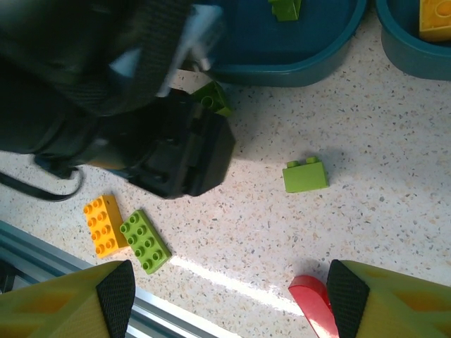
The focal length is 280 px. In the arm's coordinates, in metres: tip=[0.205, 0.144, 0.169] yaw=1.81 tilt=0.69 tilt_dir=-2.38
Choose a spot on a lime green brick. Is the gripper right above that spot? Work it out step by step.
Lime green brick: pixel (304, 174)
Spot straight below the gripper: (299, 231)
Gap right in the picture ≈ 0.010 m
Gap up in the picture ≈ 0.046 m
Picture right, in the arm's axes = (cos(yaw), sin(yaw)) = (cos(1.81), sin(1.81)) = (-0.237, 0.972)
Picture up, in the arm's axes = (-sin(yaw), cos(yaw)) = (-0.972, -0.237)
Move = gap right · picture right + gap up · picture up = 0.010 · (-0.237, 0.972) + 0.046 · (-0.972, -0.237) = (-0.047, -0.001) m
New position = tip + move = (0.205, 0.144) + (-0.047, -0.001) = (0.158, 0.143) m
Distance to move = √((-0.047)² + (-0.001)²) = 0.047 m
Lined up (within 0.02 m)? 0.047 ≥ 0.02, so no
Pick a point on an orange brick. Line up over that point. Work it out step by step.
Orange brick: pixel (103, 224)
Spot straight below the gripper: (299, 231)
Gap right in the picture ≈ -0.207 m
Gap up in the picture ≈ 0.003 m
Picture right, in the arm's axes = (cos(yaw), sin(yaw)) = (cos(1.81), sin(1.81)) = (-0.237, 0.972)
Picture up, in the arm's axes = (-sin(yaw), cos(yaw)) = (-0.972, -0.237)
Move = gap right · picture right + gap up · picture up = -0.207 · (-0.237, 0.972) + 0.003 · (-0.972, -0.237) = (0.046, -0.202) m
New position = tip + move = (0.205, 0.144) + (0.046, -0.202) = (0.251, -0.058) m
Distance to move = √(0.046² + (-0.202)²) = 0.207 m
Lined up before the move (within 0.02 m)? 0.207 ≥ 0.02, so no
